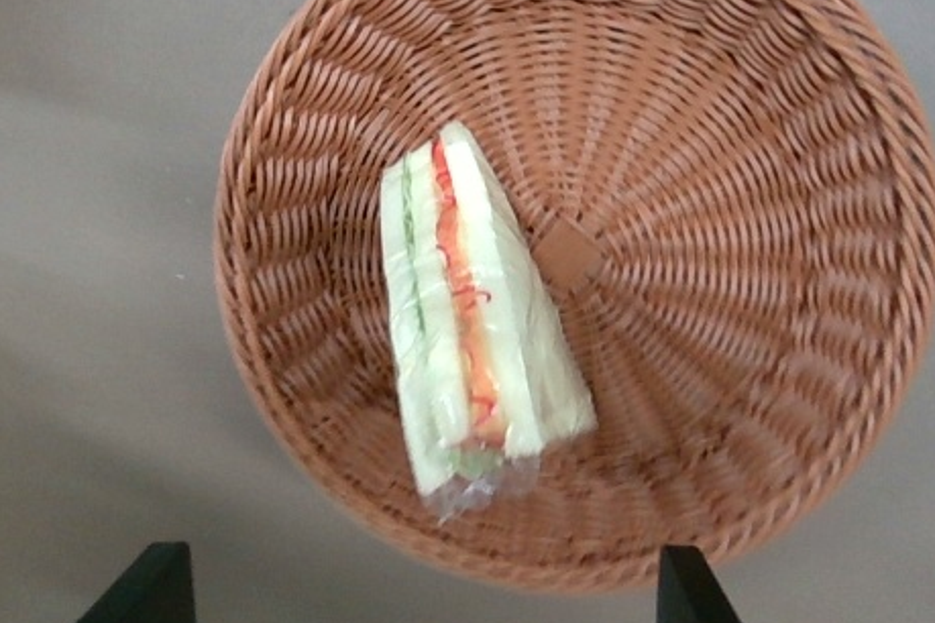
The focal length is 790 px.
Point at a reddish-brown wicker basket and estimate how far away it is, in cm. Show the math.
Pixel: (760, 90)
Opposite edges: (235, 349), (923, 119)
Span in pixels = sqrt((923 - 235)**2 + (349 - 119)**2) = 725 px
Real span ~ 29.5 cm
Depth = focal length * real span / span in pixels = 790 * 29.5 / 725 = 32.1 cm
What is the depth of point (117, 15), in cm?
36.8
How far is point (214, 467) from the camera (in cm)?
42.2
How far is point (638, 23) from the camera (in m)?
0.338
